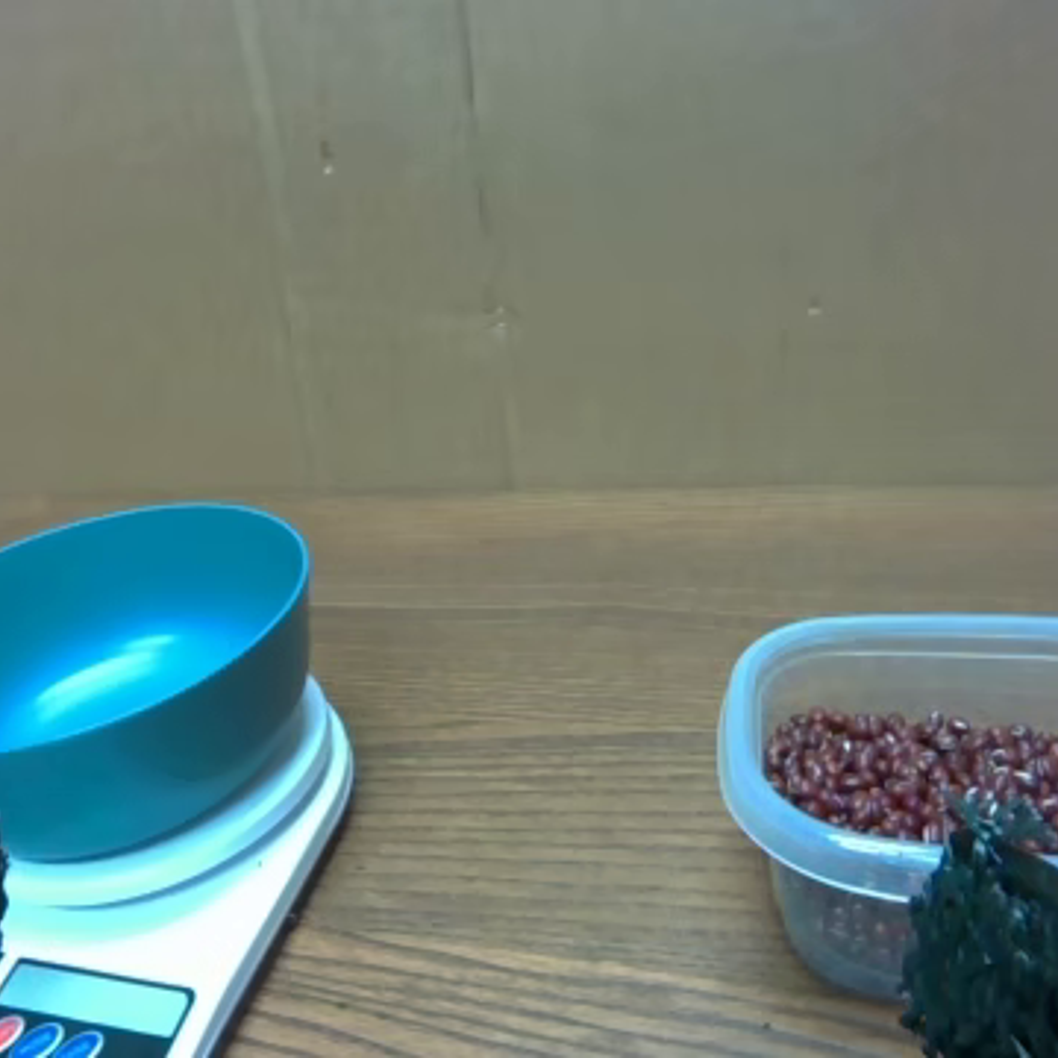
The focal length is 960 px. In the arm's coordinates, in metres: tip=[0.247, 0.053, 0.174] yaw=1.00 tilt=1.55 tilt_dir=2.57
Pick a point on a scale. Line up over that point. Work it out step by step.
Scale: pixel (142, 927)
Where the gripper would land: below the picture
Offset right in the picture ≈ -0.129 m
Offset up in the picture ≈ 0.150 m
Picture right, in the arm's axes = (cos(yaw), sin(yaw)) = (cos(1.00), sin(1.00)) = (0.540, 0.841)
Picture up, in the arm's axes = (-sin(yaw), cos(yaw)) = (-0.841, 0.540)
Move = offset right * picture right + offset up * picture up = -0.129 * (0.540, 0.841) + 0.150 * (-0.841, 0.540) = (-0.196, -0.027) m
Goal = tip + move = (0.247, 0.053) + (-0.196, -0.027) = (0.051, 0.026) m
Length of the move = sqrt((-0.196)^2 + (-0.027)^2) = 0.198 m
Already lined up (within 0.02 m)? 0.198 >= 0.02, so no
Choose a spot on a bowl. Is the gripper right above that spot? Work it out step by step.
Bowl: pixel (63, 695)
Where the gripper would land: below the picture
Offset right in the picture ≈ -0.192 m
Offset up in the picture ≈ 0.259 m
Picture right, in the arm's axes = (cos(yaw), sin(yaw)) = (cos(1.00), sin(1.00)) = (0.540, 0.841)
Picture up, in the arm's axes = (-sin(yaw), cos(yaw)) = (-0.841, 0.540)
Move = offset right * picture right + offset up * picture up = -0.192 * (0.540, 0.841) + 0.259 * (-0.841, 0.540) = (-0.321, -0.022) m
Goal = tip + move = (0.247, 0.053) + (-0.321, -0.022) = (-0.074, 0.031) m
Length of the move = sqrt((-0.321)^2 + (-0.022)^2) = 0.322 m
Lined up (within 0.02 m)? 0.322 >= 0.02, so no
